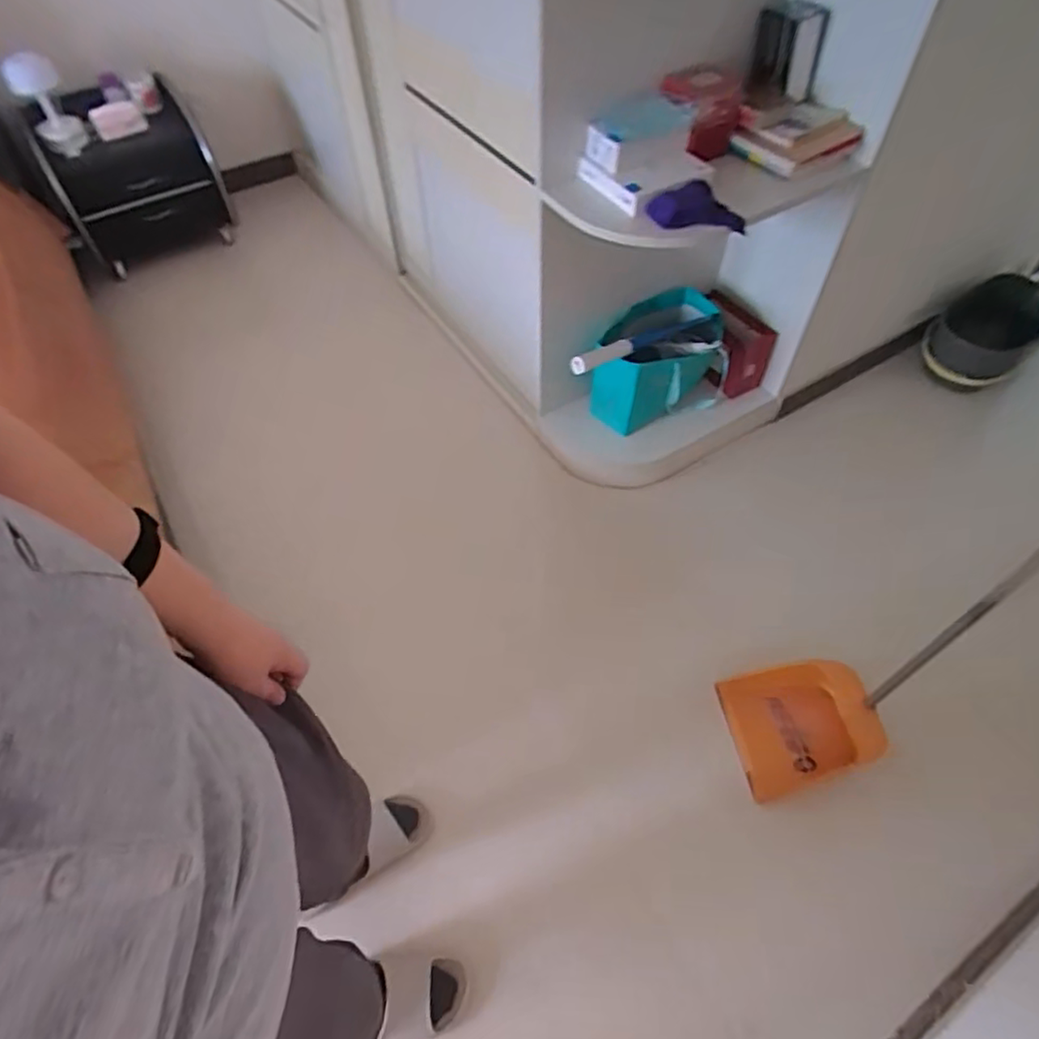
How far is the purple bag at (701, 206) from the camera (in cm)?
113.8
